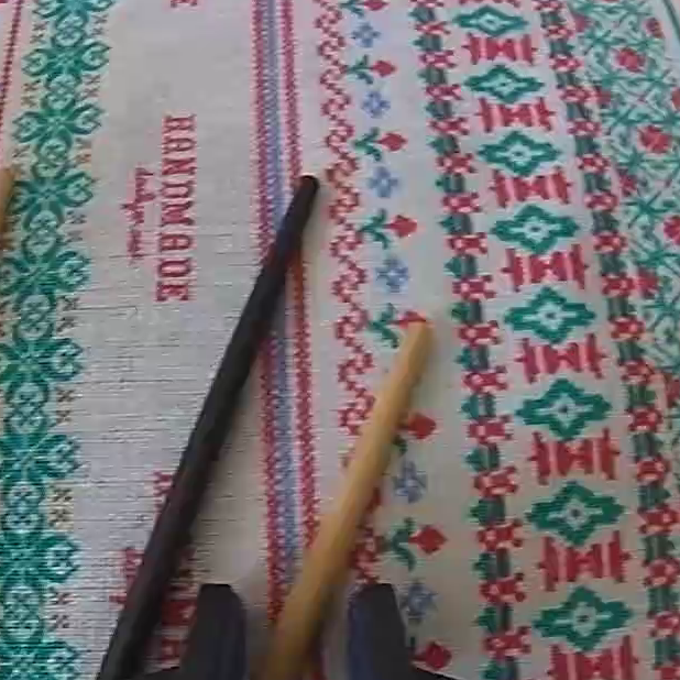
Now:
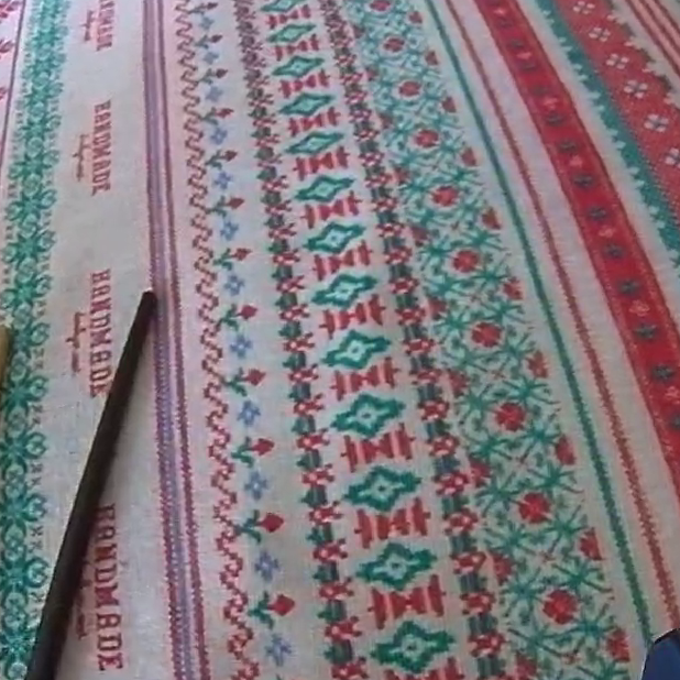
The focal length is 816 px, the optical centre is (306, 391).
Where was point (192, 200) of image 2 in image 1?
[321, 49]
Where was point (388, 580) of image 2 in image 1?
[575, 638]
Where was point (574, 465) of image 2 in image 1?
out of view
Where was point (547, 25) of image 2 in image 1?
out of view
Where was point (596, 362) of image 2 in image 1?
out of view
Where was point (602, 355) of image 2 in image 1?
out of view
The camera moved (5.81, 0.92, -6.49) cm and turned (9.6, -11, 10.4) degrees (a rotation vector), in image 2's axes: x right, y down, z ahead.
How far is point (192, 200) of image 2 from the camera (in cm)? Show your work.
Match in image 1: (321, 49)
Lens distortion: too large to triangulate
Estimated depth ≈ 23.4 cm
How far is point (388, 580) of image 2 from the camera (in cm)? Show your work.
Match in image 1: (575, 638)
Lens distortion: too large to triangulate
Estimated depth ≈ 17.2 cm
